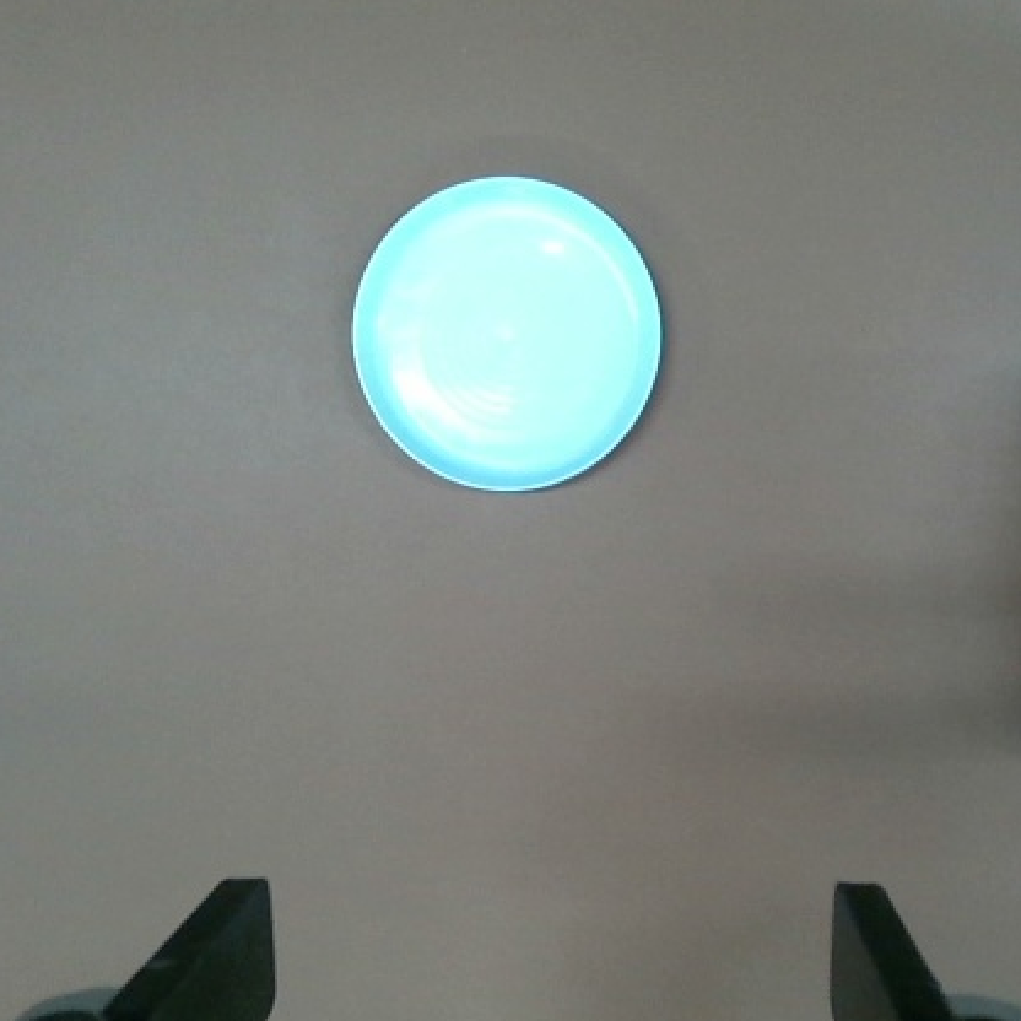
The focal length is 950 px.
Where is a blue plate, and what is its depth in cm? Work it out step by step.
Pixel: (509, 327)
Edge pixels: (508, 177), (508, 489)
Size in the image = 489 - 177 = 312 px
Real size: about 18.5 cm
Distance = focal length * real size / size in the image = 950 * 18.5 / 312 = 56.3 cm
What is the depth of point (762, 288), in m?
0.583
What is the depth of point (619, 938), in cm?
62.8
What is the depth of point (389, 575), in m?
0.602
